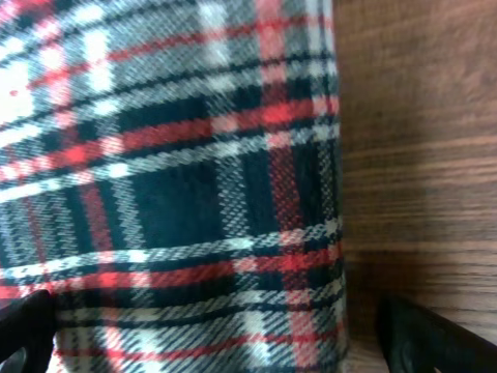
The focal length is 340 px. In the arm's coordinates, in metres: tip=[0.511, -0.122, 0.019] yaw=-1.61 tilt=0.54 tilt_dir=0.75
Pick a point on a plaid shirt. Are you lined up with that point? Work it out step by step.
Plaid shirt: pixel (128, 130)
Where the gripper would land: (223, 308)
Offset right in the picture ~ -0.015 m
Offset up in the picture ~ 0.048 m
Picture right, in the arm's axes = (cos(yaw), sin(yaw)) = (cos(-1.61), sin(-1.61)) = (-0.039, -0.999)
Picture up, in the arm's axes = (-sin(yaw), cos(yaw)) = (0.999, -0.039)
Move = offset right * picture right + offset up * picture up = -0.015 * (-0.039, -0.999) + 0.048 * (0.999, -0.039) = (0.049, 0.013) m
New position = tip + move = (0.511, -0.122) + (0.049, 0.013) = (0.560, -0.109) m
Length of the move = sqrt(0.049**2 + 0.013**2) = 0.051 m
Lined up (within 0.02 m)? 0.051 >= 0.02, so no
